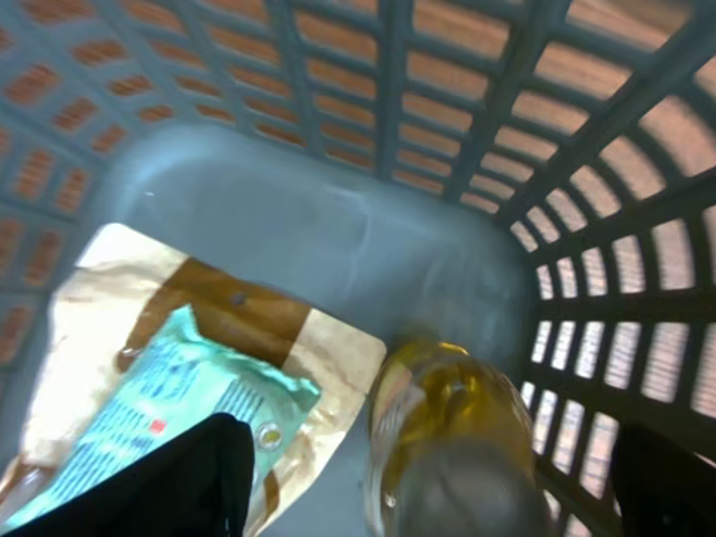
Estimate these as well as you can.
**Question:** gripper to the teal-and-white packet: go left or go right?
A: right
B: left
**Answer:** B

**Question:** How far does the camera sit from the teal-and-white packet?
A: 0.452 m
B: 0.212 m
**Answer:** B

